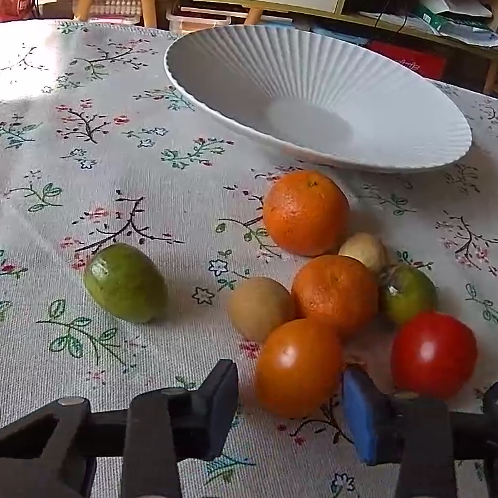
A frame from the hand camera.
Quick check: width of the green fruit @ x=124, y=281?
[a] 26 mm
[b] 49 mm
Answer:
[a]
I'd like the distance from the camera to the white ribbed plate.
[a] 73 mm
[b] 159 mm
[c] 347 mm
[d] 756 mm
Answer:
[c]
